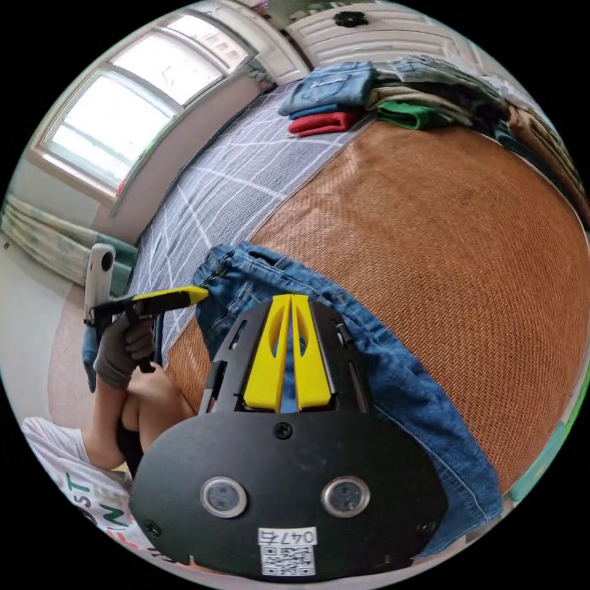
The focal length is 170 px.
Prompt: depth from camera for the spot at [377, 232]
I need it in centimetres. Digits only.
Response: 21.9

Prompt: what is distance of the spot at [190, 176] to the camera
I need it in centimetres. Digits only.
Response: 93.2

Prompt: From this vantage point, how far off is the spot at [153, 381]? I need it in centimetres. Digits only.
Response: 26.8

Prompt: What is the Euclidean distance between the spot at [153, 381] and the spot at [377, 232]? I need it in centimetres. Digits only.
Response: 50.2

Prompt: depth of the spot at [191, 338]
I need it in centimetres. Digits only.
Response: 34.2

